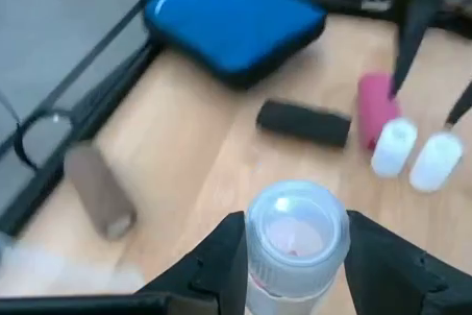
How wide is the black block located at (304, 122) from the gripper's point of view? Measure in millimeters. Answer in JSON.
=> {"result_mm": 38}
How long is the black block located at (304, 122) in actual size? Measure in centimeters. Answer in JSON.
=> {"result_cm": 10}
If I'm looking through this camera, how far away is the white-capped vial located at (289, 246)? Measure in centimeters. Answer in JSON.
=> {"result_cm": 10}
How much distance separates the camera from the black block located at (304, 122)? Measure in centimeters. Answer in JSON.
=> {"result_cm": 38}
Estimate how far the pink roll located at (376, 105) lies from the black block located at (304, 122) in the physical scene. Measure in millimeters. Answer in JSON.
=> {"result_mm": 85}
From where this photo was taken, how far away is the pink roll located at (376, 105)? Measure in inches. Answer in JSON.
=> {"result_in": 15}
